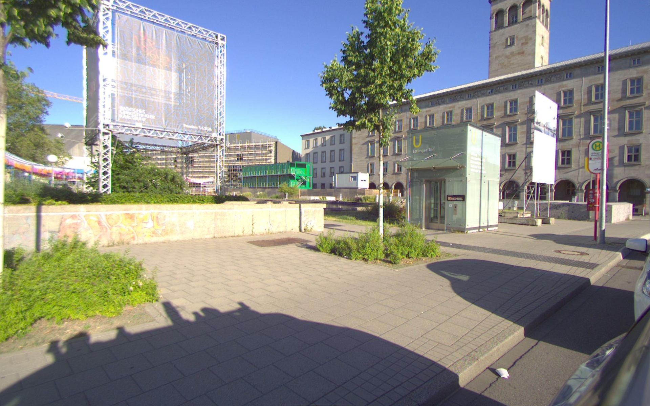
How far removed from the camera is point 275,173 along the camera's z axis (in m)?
79.1

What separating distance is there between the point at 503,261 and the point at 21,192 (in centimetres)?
1426

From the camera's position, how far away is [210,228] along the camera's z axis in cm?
938

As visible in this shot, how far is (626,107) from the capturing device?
43.1 metres

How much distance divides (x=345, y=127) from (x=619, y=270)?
6.83 metres

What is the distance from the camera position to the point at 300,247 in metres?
8.26

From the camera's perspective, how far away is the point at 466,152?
13.3 metres

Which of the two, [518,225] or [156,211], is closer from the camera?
[156,211]

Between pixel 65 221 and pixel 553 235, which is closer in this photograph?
pixel 65 221

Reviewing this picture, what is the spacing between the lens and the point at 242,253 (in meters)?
7.27

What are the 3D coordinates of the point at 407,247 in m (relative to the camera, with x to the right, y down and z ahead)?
(1.96, 1.06, 7.57)

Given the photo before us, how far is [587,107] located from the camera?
1813 inches

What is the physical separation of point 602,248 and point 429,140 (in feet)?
23.2

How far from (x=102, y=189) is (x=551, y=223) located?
875 inches

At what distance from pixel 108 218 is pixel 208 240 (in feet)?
7.49

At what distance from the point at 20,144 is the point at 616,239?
74.9 meters

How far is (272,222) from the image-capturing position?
1072 cm

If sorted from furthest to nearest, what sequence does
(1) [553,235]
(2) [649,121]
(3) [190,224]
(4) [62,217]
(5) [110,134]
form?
1. (2) [649,121]
2. (5) [110,134]
3. (1) [553,235]
4. (3) [190,224]
5. (4) [62,217]

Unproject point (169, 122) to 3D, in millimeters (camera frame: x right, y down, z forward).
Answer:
(-6700, -3258, 14897)

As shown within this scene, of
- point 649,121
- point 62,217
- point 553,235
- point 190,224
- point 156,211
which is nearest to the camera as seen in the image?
point 62,217

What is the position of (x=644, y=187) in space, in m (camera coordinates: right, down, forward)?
(42.97, -1.41, 44.56)

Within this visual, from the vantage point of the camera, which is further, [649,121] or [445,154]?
[649,121]

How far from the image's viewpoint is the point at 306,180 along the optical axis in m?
79.5
